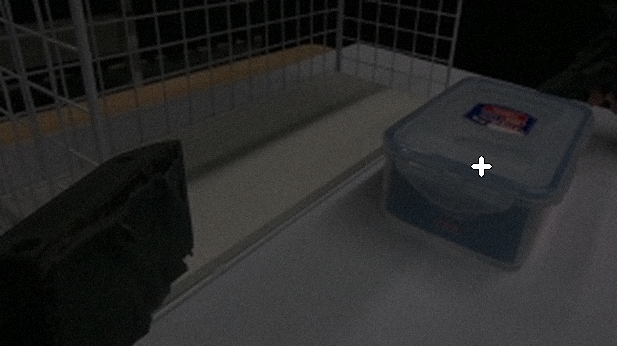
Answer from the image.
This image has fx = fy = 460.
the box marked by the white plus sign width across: 12 cm.
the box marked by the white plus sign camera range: 30 cm.
